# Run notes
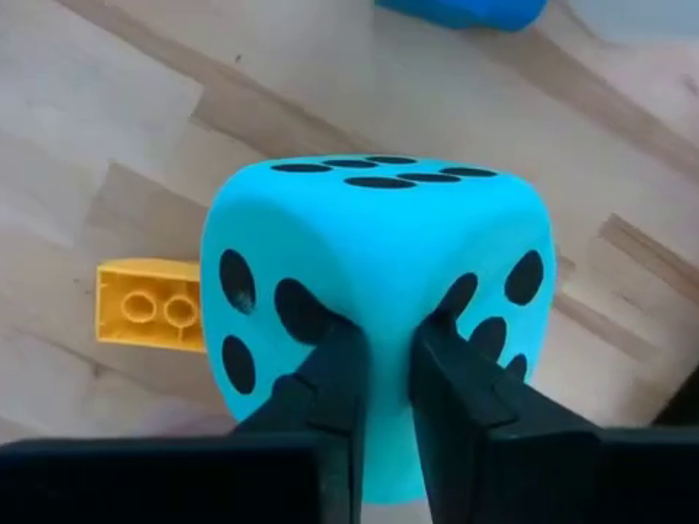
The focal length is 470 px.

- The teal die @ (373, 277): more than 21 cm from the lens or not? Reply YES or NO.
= NO
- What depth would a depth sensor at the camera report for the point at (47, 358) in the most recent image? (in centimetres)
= 21.5
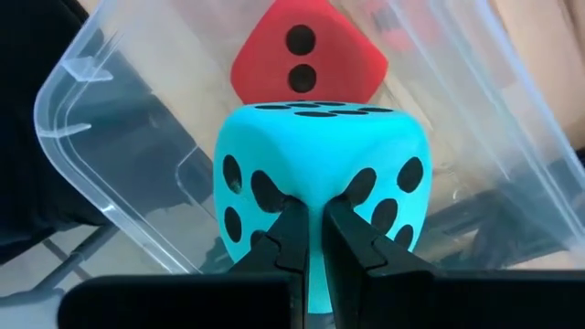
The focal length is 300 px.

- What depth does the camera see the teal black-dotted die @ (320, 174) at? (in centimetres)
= 10.0
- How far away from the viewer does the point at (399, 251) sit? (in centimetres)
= 6.6
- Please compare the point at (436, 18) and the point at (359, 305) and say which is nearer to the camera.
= point at (359, 305)
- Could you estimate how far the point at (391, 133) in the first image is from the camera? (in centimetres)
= 20.1
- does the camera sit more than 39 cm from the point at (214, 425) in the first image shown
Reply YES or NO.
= NO
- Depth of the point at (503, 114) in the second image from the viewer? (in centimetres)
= 24.6
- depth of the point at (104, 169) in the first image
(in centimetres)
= 19.4
